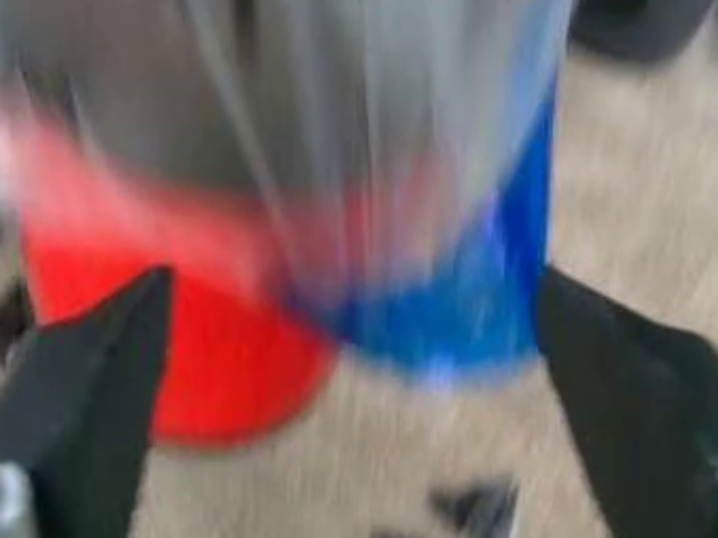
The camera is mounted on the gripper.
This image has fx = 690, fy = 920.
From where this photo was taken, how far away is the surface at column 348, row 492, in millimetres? Approximately 494 millimetres.
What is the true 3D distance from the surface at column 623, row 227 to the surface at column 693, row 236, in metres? Estimated: 0.063 metres.
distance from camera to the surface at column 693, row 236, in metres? Maybe 0.664 metres.
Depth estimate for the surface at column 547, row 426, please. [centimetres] 54.4 centimetres.
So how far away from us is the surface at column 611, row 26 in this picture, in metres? Roughly 0.756 metres from the viewpoint.
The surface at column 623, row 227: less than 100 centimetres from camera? yes
